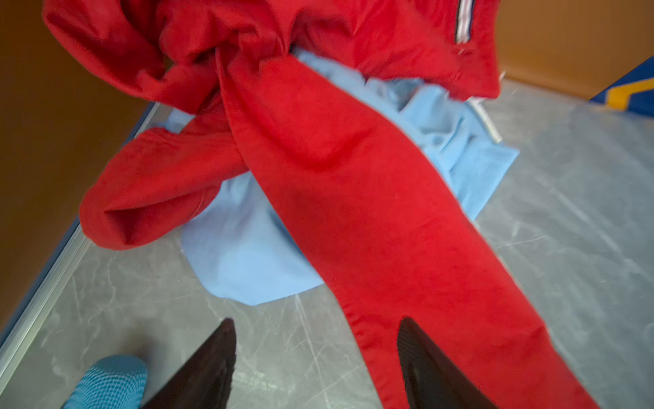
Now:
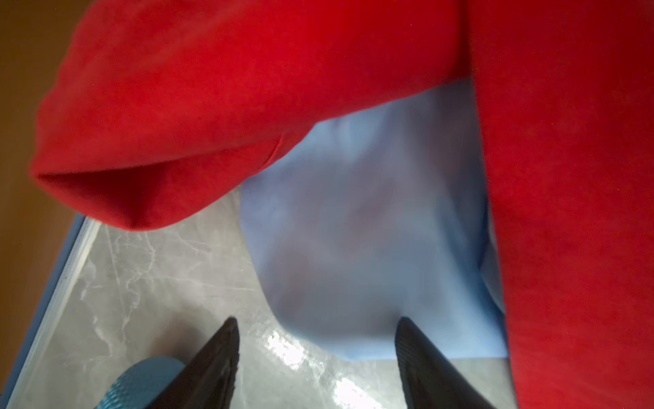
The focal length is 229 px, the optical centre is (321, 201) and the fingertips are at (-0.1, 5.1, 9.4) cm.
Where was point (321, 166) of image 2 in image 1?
[225, 208]
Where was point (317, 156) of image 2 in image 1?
[222, 206]
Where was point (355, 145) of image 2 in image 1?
[238, 197]
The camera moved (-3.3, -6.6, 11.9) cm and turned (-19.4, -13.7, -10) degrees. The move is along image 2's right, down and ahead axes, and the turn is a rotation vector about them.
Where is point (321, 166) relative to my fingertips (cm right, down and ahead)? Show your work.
Match in image 1: (225, 208)
Lens distortion: small
Corrected for the turn = (225, 208) rotated by (19.4, 13.7, 10) degrees = (288, 118)
Shift in y = 118 - 166 = -48 px
Pixels from centre = 118 - 201 = -83 px
Depth = (focal length × move down - pixels from centre × move ahead) / shift = (229 × (-6.6) - (-83) × 11.9) / (-48) = (-1511.4 - (-987.7)) / (-48) = -523.7 / (-48) = 10.9 cm
Right of the camera = (x - centre x) × depth / focal length = (321 - 321) × 10.9 / 229 = 0.0 cm
Down from the camera = (y - centre y) × depth / focal length = (166 - 201) × 10.9 / 229 = -1.7 cm
From the fingertips = (right, down, depth) - fingertips = (0.0, -1.7, 10.9) - (-0.1, 5.1, 9.4) = (0.1, -6.8, 1.5) cm
Is that point where the fingertips would close? no
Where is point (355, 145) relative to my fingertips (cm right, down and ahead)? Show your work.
Match in image 1: (238, 197)
Lens distortion: small
Corrected for the turn = (238, 197) rotated by (19.4, 13.7, 10) degrees = (301, 108)
Shift in x = 301 - 355 = -54 px
Pixels from centre = 301 - 321 = -20 px
Depth = (focal length × move right - pixels from centre × move ahead) / shift = (229 × (-3.3) - (-20) × 11.9) / (-54) = (-755.7 - (-238)) / (-54) = -517.7 / (-54) = 9.6 cm
Right of the camera = (x - centre x) × depth / focal length = (355 - 321) × 9.6 / 229 = 1.4 cm
Down from the camera = (y - centre y) × depth / focal length = (145 - 201) × 9.6 / 229 = -2.3 cm
From the fingertips = (right, down, depth) - fingertips = (1.4, -2.3, 9.6) - (-0.1, 5.1, 9.4) = (1.5, -7.4, 0.2) cm
Is that point where the fingertips would close? no
